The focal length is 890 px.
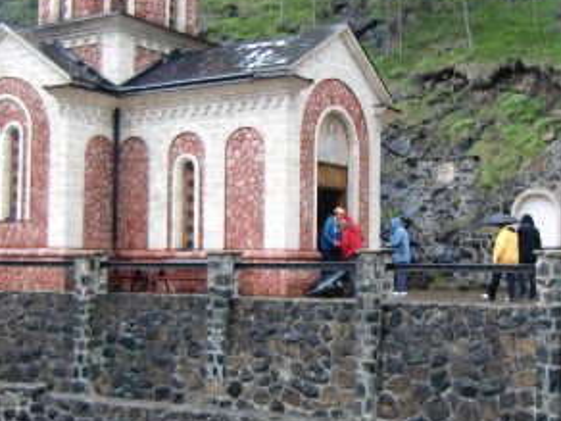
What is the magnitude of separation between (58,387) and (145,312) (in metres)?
2.03

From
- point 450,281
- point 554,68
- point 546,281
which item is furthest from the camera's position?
point 554,68

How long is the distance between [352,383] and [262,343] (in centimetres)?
157

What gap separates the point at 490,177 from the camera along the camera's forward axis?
2342 cm

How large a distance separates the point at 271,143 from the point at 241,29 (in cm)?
1904

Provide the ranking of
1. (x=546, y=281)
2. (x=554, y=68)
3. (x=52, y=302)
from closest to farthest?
(x=546, y=281)
(x=52, y=302)
(x=554, y=68)

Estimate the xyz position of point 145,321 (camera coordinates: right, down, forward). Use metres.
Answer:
(-2.05, 1.70, 13.88)

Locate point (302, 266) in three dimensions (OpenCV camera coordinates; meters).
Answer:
(0.31, 0.76, 12.12)

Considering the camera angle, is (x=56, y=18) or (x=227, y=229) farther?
(x=56, y=18)

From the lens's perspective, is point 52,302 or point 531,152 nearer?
point 52,302

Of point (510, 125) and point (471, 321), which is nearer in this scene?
point (471, 321)

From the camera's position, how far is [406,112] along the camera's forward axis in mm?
26719

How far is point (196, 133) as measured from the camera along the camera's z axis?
17.4 metres

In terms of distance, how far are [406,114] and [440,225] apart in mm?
4286

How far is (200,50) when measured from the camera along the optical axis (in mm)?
20322

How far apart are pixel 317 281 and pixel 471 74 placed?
12.9 m

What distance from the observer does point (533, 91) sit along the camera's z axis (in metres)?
25.2

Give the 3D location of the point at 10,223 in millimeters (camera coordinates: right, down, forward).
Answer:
(-5360, 265, 18351)

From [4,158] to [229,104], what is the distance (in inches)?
198

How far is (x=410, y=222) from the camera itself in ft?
80.4

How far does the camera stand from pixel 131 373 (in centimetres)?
1389

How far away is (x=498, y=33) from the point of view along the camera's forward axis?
95.4 ft

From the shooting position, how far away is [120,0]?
20796mm
